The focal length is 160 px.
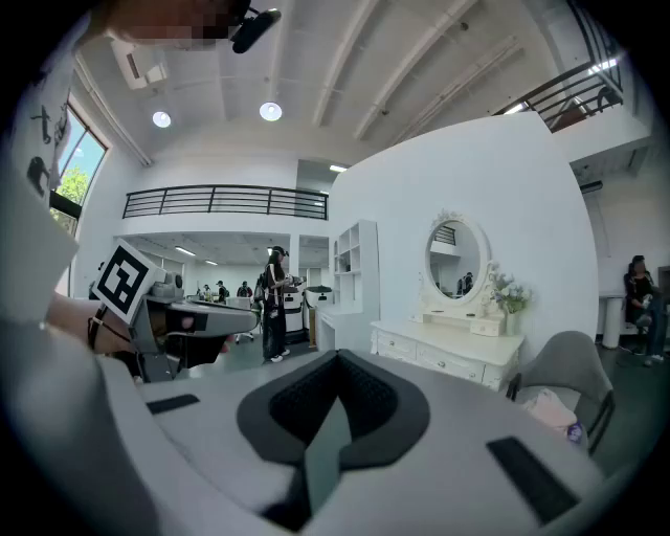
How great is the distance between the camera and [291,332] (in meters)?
2.888

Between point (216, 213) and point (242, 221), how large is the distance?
76.1 cm

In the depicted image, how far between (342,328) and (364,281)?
0.605 metres

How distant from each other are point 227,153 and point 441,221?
5.690 meters

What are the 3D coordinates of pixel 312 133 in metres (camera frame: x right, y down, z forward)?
(-0.789, -4.455, 4.130)

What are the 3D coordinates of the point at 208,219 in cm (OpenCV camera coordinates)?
(-319.4, -129.7, 321.2)

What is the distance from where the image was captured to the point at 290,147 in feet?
13.069

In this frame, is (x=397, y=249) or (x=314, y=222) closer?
(x=397, y=249)

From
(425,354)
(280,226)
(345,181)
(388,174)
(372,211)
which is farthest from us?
(280,226)

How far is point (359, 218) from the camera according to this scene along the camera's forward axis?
7.875 feet

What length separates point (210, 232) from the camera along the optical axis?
3.291m

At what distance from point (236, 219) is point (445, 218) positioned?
4.175 meters

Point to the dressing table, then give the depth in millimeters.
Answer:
(450, 350), 594 millimeters

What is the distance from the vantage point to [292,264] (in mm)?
3759

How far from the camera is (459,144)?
0.844 metres

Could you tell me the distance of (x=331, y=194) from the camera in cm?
385.5

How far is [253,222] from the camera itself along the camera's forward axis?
354.6 centimetres

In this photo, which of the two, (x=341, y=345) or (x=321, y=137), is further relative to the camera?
(x=321, y=137)
